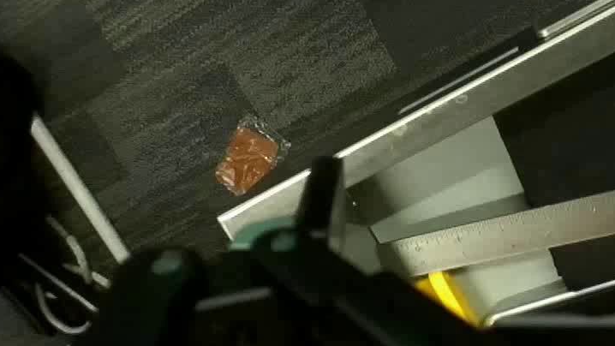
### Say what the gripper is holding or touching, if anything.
Possibly the drawer's edge; it's unclear

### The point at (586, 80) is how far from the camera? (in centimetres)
The point at (586, 80) sits about 29.3 cm away.

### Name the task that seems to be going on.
Possibly opening or closing a drawer

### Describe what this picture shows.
A dark, blurry gripper is next to what looks like an open metal drawer with a ruler-like strip and something yellow in it, while a clear-wrapped reddish-brown packet lies on a dark patterned carpet.

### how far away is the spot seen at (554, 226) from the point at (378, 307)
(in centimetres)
I'd say 26.6 cm.

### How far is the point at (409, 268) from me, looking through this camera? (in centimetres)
36.3 cm or so.

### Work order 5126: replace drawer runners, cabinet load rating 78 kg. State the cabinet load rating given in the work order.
The cabinet load rating is 78 kg.

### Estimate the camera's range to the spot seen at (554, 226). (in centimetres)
Roughly 32.5 cm.

